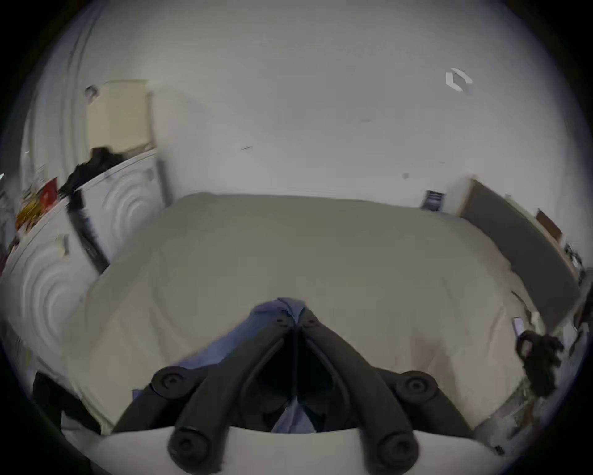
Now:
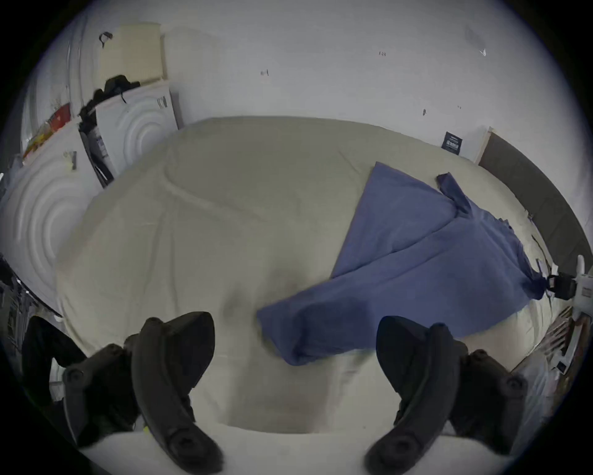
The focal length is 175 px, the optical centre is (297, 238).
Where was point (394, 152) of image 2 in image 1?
[370, 249]
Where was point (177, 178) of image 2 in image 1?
[171, 302]
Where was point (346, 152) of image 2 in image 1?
[321, 268]
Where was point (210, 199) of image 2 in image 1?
[204, 341]
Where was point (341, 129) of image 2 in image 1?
[321, 219]
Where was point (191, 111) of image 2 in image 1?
[179, 182]
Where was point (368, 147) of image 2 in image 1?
[344, 249]
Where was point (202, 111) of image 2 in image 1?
[189, 183]
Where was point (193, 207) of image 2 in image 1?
[192, 347]
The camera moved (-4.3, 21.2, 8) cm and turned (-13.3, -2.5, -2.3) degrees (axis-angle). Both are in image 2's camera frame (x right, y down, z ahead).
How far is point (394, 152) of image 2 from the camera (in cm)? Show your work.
Match in image 1: (370, 249)
Lens distortion: too large to triangulate
Estimated depth ≈ 50.3 cm
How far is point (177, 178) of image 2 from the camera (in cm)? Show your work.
Match in image 1: (171, 302)
Lens distortion: too large to triangulate
Estimated depth ≈ 34.4 cm
